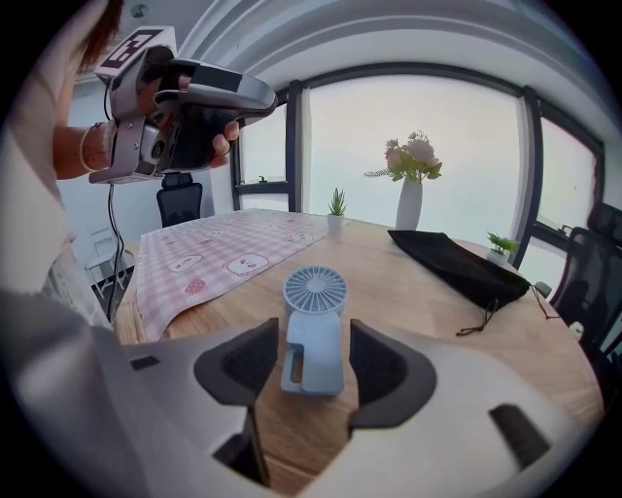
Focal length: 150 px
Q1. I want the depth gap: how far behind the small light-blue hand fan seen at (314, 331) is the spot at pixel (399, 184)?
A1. 0.722 m.

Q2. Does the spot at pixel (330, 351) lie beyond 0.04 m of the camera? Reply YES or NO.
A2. YES.

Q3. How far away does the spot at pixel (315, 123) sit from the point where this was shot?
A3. 0.960 m.

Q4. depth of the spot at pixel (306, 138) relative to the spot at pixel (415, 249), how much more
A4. 0.692 m.

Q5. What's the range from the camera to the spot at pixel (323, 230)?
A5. 0.502 m.

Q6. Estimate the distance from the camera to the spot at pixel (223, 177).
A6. 1.444 m.

